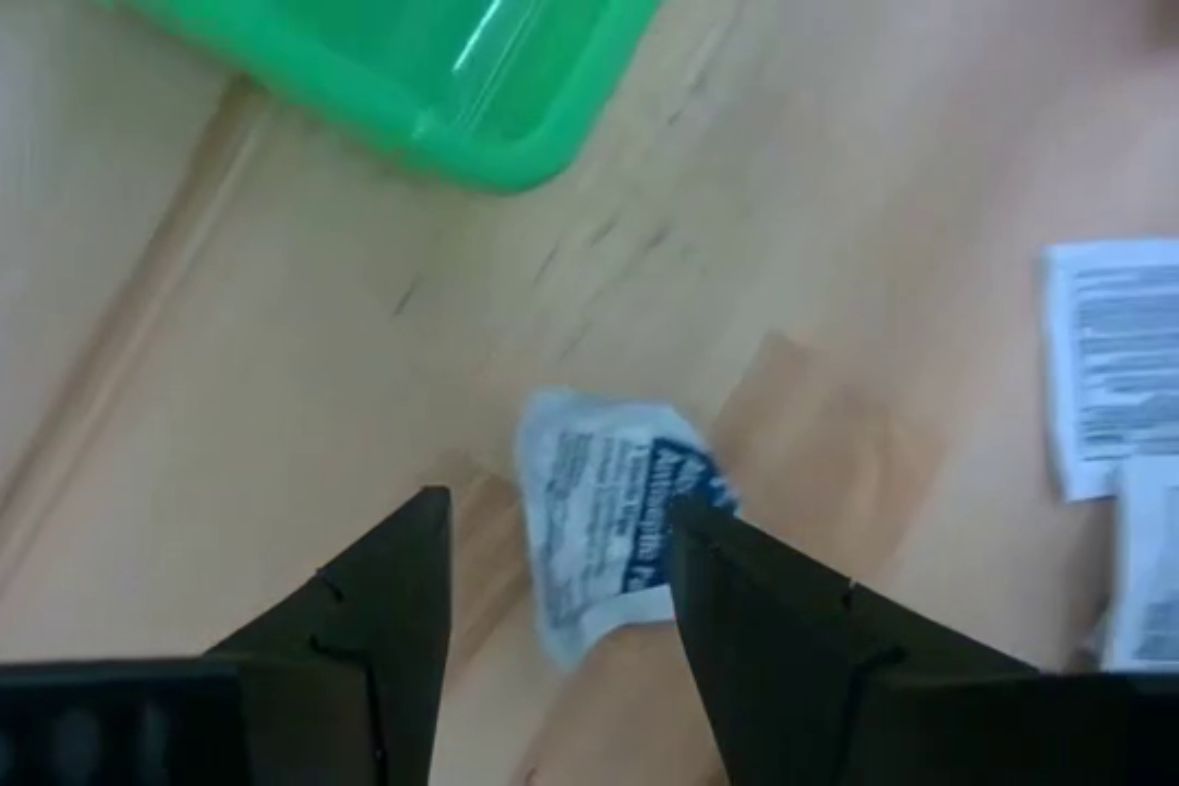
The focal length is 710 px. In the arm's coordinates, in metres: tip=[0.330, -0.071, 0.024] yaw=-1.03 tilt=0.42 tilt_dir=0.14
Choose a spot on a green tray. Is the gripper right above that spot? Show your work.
Green tray: pixel (466, 79)
Spot straight below the gripper: (546, 510)
Offset right in the picture ≈ -0.014 m
Offset up in the picture ≈ 0.075 m
Picture right, in the arm's axes = (cos(yaw), sin(yaw)) = (cos(-1.03), sin(-1.03)) = (0.515, -0.857)
Picture up, in the arm's axes = (-sin(yaw), cos(yaw)) = (0.857, 0.515)
Move = offset right * picture right + offset up * picture up = -0.014 * (0.515, -0.857) + 0.075 * (0.857, 0.515) = (0.057, 0.051) m
Target = tip + move = (0.330, -0.071) + (0.057, 0.051) = (0.387, -0.020) m
Length of the move = sqrt(0.057^2 + 0.051^2) = 0.076 m
Lined up (within 0.02 m)? 0.076 >= 0.02, so no
